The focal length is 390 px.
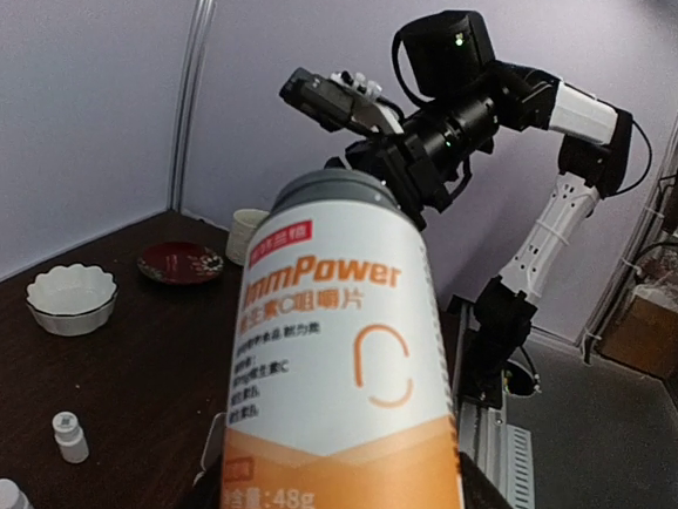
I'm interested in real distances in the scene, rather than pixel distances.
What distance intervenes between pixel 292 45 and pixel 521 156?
510 millimetres

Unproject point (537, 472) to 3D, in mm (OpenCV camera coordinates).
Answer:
(255, 275, 408)

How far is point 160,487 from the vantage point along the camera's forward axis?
0.301 meters

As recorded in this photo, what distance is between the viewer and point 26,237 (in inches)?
21.34

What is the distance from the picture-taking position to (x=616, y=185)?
45.7 centimetres

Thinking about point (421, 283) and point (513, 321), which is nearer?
point (421, 283)

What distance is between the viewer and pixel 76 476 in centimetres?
27.6

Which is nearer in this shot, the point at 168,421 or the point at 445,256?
the point at 168,421

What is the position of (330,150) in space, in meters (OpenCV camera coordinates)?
(-0.018, -0.212, 0.791)

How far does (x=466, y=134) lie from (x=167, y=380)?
1.376 ft

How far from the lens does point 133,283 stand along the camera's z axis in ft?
1.931

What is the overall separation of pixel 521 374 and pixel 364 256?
2.094 ft

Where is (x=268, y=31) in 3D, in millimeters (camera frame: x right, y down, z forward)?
(-152, -481, 750)

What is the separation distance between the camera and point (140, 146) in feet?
2.513

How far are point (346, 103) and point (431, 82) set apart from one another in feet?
0.250

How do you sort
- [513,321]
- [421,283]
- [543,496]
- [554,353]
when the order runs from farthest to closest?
[554,353] → [513,321] → [543,496] → [421,283]

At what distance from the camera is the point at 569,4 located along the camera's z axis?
0.545 meters

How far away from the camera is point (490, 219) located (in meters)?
0.737

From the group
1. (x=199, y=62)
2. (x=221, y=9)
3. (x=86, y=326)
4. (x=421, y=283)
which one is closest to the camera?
(x=421, y=283)

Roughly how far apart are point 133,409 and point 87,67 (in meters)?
0.585

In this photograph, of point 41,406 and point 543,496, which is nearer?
point 41,406

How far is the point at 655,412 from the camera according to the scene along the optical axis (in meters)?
0.562

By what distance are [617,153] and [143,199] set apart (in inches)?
36.02
